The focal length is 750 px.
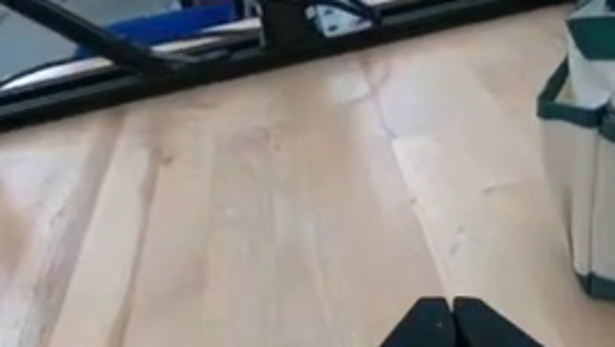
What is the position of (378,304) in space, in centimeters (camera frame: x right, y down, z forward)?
(4.0, 7.4, 41.8)

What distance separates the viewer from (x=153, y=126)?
717 millimetres

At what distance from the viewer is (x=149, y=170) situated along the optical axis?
640mm

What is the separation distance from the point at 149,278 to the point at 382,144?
0.670 feet

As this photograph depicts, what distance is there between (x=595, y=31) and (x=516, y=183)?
0.182m

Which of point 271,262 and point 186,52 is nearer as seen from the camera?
point 271,262

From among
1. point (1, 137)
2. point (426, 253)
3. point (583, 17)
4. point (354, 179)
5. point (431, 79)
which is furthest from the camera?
point (1, 137)

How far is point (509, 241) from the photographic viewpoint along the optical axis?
439mm

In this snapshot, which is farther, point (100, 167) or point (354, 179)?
point (100, 167)

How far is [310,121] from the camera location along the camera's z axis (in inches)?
25.59

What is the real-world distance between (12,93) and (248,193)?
1.238 ft

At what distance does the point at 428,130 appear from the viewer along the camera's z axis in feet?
1.915

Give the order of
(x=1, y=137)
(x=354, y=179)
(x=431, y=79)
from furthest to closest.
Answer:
(x=1, y=137)
(x=431, y=79)
(x=354, y=179)

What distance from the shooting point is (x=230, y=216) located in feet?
1.777

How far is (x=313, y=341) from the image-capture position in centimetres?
40.5

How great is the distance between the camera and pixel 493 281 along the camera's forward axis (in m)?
0.412

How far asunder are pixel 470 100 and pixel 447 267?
22.4 cm

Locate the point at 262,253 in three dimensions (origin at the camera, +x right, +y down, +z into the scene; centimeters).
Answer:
(-2.8, 5.2, 49.0)

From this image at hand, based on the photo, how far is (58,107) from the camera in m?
0.784

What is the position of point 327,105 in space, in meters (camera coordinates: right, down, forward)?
(0.019, -0.061, 0.672)

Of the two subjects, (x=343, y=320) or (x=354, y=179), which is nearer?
(x=343, y=320)

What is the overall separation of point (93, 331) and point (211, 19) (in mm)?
2147

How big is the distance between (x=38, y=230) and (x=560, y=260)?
15.46 inches
